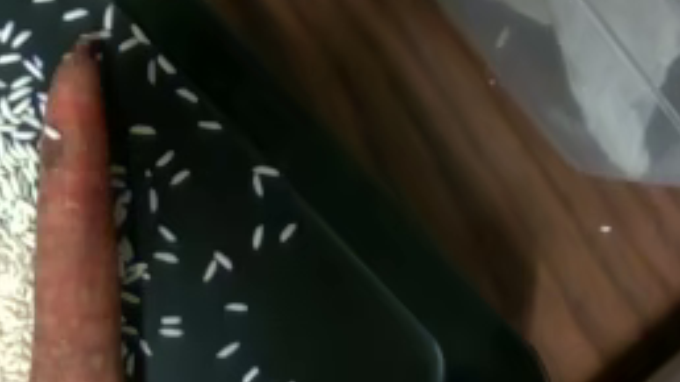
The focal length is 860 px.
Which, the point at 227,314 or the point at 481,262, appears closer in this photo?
the point at 227,314

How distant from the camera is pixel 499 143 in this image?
273 mm

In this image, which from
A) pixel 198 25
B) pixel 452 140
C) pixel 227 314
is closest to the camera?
pixel 198 25

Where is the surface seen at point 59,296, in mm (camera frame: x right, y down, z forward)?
(-70, 26, 204)

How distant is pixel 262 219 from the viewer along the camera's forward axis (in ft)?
0.804

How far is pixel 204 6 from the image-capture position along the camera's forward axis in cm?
20.7

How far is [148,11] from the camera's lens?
228 mm

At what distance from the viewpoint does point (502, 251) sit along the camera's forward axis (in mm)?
275

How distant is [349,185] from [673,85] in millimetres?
75

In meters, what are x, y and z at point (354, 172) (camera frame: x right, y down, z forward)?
(0.003, -0.005, 0.224)

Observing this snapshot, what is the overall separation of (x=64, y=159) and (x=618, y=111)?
14.0cm

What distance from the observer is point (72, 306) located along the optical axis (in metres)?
0.204

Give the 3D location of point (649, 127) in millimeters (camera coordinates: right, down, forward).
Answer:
(72, -15, 228)

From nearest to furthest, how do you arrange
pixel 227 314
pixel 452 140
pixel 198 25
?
pixel 198 25
pixel 227 314
pixel 452 140

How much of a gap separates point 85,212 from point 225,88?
5.4 centimetres

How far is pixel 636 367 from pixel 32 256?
0.625 feet

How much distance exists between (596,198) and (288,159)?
0.100 meters

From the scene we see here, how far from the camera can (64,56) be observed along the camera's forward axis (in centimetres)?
21.7

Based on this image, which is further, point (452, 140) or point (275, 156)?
point (452, 140)

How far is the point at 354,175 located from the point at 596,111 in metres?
0.068

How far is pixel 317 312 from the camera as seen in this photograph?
252 millimetres

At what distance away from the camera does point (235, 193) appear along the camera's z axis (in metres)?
0.242
